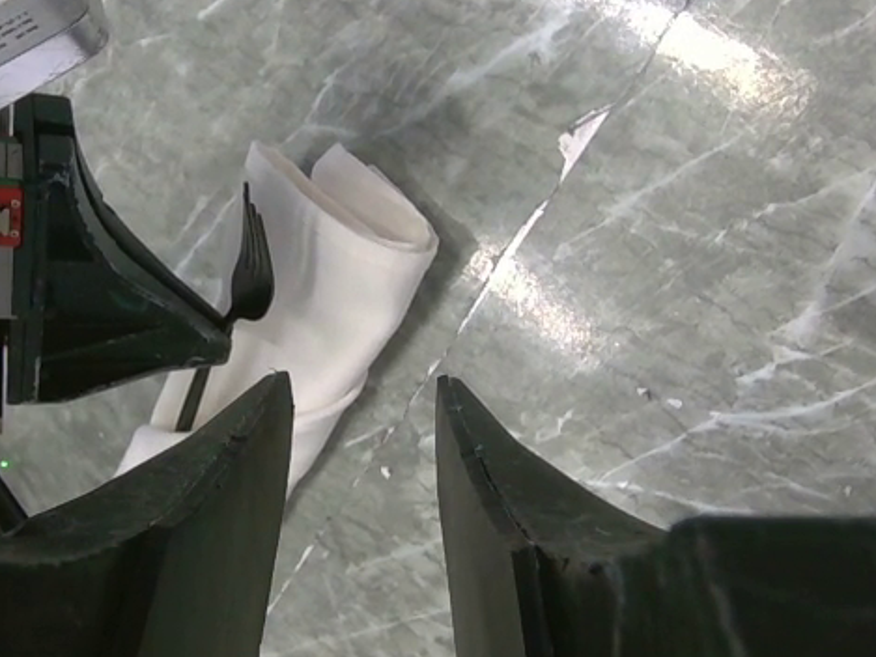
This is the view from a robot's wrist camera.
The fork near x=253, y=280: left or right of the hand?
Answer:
left
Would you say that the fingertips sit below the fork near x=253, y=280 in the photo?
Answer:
yes
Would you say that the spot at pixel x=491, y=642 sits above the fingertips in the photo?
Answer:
no
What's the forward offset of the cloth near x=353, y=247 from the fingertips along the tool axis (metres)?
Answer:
0.119
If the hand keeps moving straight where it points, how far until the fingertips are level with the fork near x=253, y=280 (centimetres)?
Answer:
11.6
